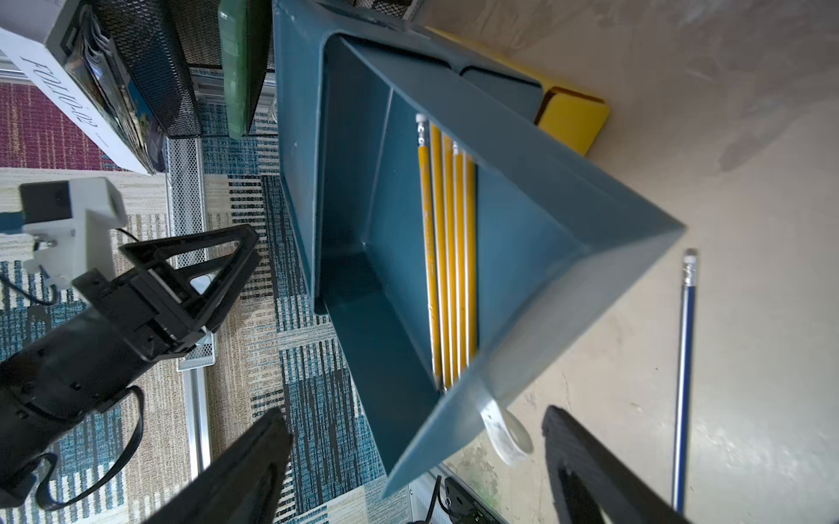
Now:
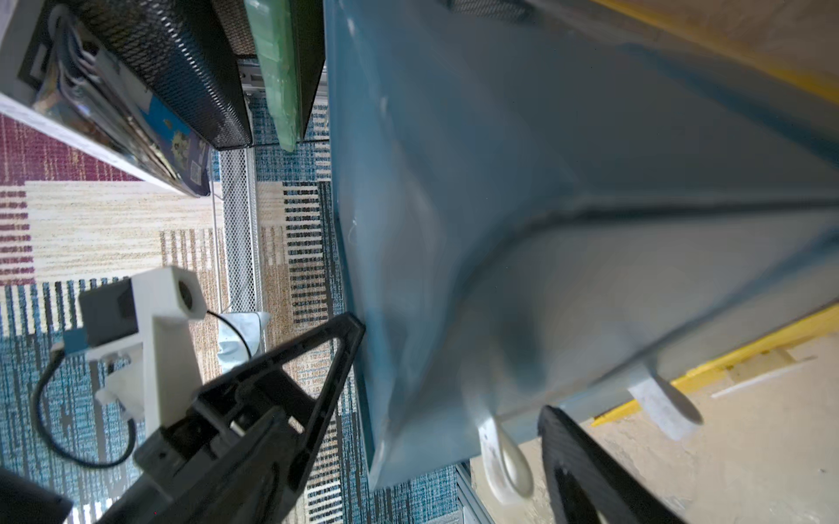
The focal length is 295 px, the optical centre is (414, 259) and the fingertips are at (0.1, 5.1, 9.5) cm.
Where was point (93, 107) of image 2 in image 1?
[104, 71]
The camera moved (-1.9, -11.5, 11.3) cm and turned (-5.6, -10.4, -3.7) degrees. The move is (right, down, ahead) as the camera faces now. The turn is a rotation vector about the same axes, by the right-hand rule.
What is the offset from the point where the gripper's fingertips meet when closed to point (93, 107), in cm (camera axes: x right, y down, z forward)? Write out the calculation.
Match in image 1: (104, 71)
Lens distortion: small
Without the rotation = (104, 71) rotated by (5.6, 10.4, 3.7) degrees = (196, 44)
Parallax in x = 196 - 93 = 103 px
Pixels from centre = 196 - 414 = -218 px
Depth = (focal length * move right - pixels from centre * move ahead) / parallax = (295 * (-1.9) - (-218) * 11.3) / 103 = (-560.5 - (-2463.4)) / 103 = 1902.9 / 103 = 18.5 cm
Right of the camera ~ -20.2 cm
Down from the camera ~ -8.9 cm
From the fingertips = (right, down, depth) - fingertips = (-20.2, -8.9, 18.5) - (0.1, 5.1, 9.5) = (-20.3, -14.0, 9.0) cm
Between the fingers? no
